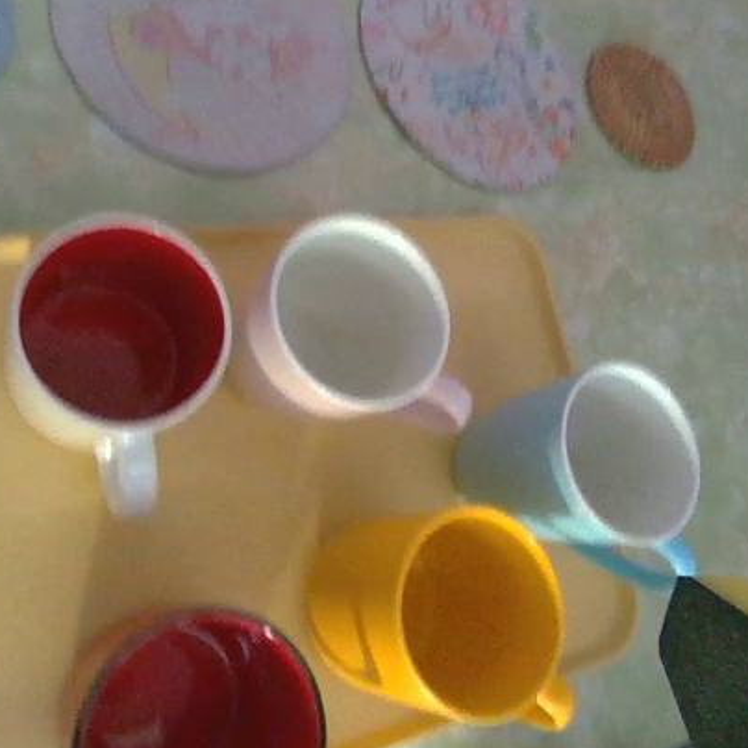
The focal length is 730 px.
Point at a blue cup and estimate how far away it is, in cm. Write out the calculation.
Position in the image: (589, 458)
Edge pixels: (560, 541), (642, 369)
Size in the image = √((642 - 560)² + (541 - 369)²) = 191 px
Physical size ≈ 9.1 cm
Depth = focal length × physical size / size in the image = 730 × 9.1 / 191 = 34.8 cm
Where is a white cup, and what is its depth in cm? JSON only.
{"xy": [343, 337], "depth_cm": 37.5}
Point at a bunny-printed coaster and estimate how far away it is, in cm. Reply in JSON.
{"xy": [461, 60], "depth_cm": 50.0}
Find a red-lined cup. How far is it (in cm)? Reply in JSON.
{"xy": [121, 306], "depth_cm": 35.3}
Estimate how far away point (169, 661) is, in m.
0.317
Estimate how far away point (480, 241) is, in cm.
46.0
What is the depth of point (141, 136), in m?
0.390
